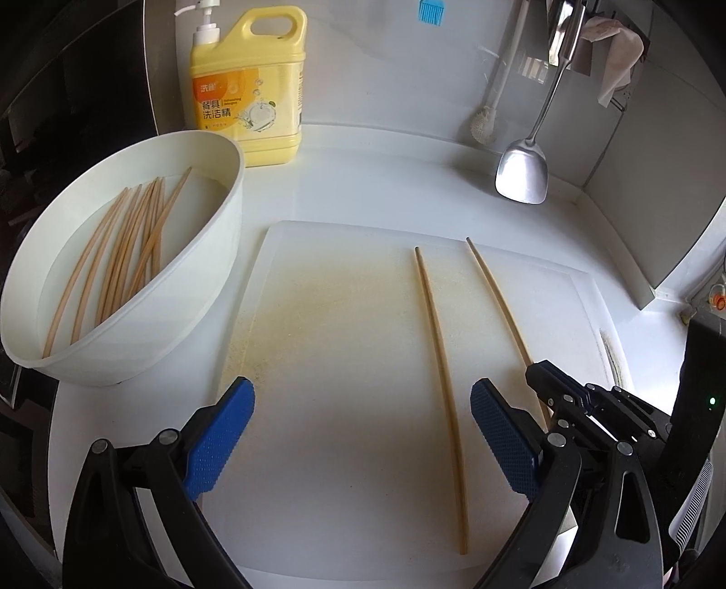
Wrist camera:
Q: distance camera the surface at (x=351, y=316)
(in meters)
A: roughly 0.197 m
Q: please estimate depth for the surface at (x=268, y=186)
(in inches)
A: roughly 11.7 in
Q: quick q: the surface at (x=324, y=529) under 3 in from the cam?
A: no
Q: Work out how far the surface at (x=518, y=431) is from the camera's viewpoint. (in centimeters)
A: roughly 7.1 cm
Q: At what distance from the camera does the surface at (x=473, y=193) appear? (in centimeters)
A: roughly 35.0 cm
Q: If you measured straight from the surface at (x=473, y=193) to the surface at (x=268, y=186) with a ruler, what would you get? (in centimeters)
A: roughly 27.3 cm
